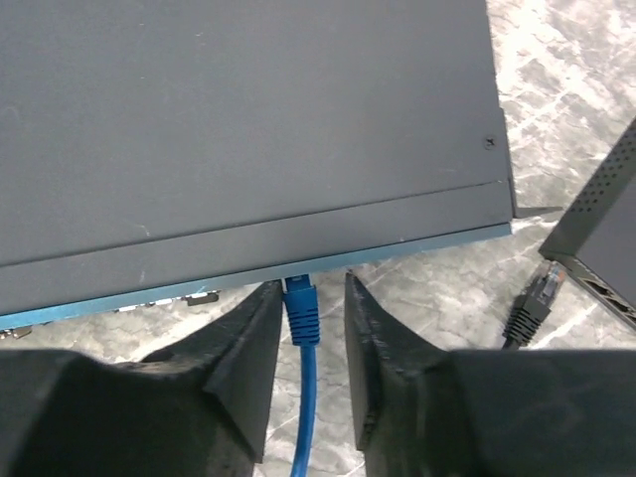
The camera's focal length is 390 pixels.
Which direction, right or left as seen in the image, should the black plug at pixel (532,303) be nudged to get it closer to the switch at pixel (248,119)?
left
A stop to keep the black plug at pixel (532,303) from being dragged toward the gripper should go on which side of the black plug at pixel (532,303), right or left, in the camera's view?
left
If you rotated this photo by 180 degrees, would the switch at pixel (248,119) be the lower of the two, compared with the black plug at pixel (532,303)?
yes
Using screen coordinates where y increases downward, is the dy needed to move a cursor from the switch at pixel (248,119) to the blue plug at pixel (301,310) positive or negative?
positive
